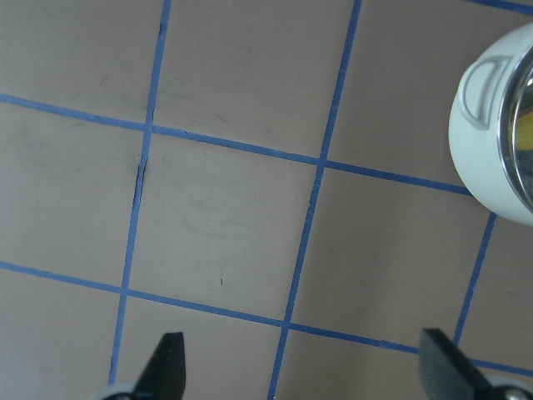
**Question:** How do I reposition the tool tip sideways and up or down so it's aimed at the lid, in inches? Format: JSON Use signs: + is left and down.
**Answer:** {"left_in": -9.0, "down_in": -5.0}

**Question:** Along the line the hand is pointing, how far ahead of the fingertips does the lid lie, in inches? Format: JSON
**Answer:** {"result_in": 8.8}

